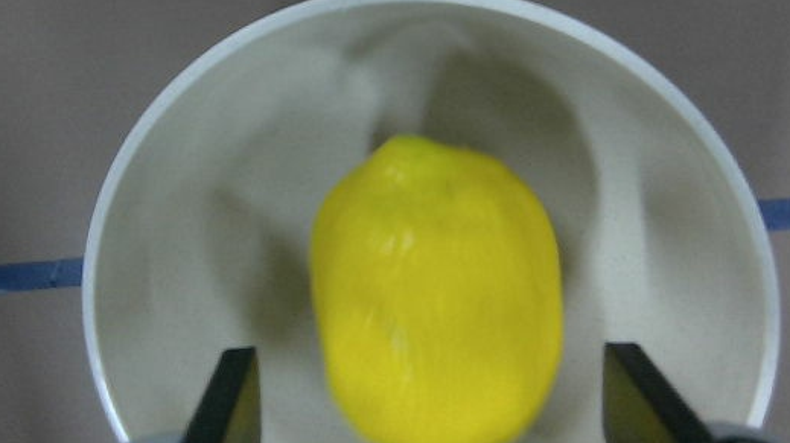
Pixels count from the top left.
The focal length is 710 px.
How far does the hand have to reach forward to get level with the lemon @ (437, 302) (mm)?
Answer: 7
